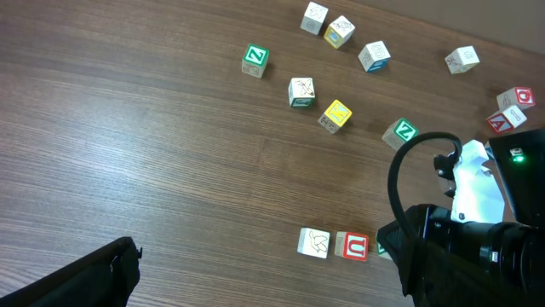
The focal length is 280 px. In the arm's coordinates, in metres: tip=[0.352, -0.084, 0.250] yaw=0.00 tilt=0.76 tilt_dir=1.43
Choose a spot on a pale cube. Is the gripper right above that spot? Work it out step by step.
Pale cube: at (317, 12)
Where the gripper would land: (244, 242)
Gap right in the picture ≈ 0.097 m
Gap up in the picture ≈ 0.333 m
Picture right, in the arm's axes = (cos(yaw), sin(yaw)) = (cos(0.00), sin(0.00)) = (1.000, 0.000)
Picture up, in the arm's axes = (-sin(yaw), cos(yaw)) = (0.000, 1.000)
Move = gap right * picture right + gap up * picture up = 0.097 * (1.000, 0.000) + 0.333 * (0.000, 1.000) = (0.097, 0.333) m
Goal = tip + move = (0.352, -0.084) + (0.097, 0.333) = (0.449, 0.249) m
Length of the move = sqrt(0.097^2 + 0.333^2) = 0.347 m
Lined up (within 0.02 m)? 0.347 >= 0.02, so no
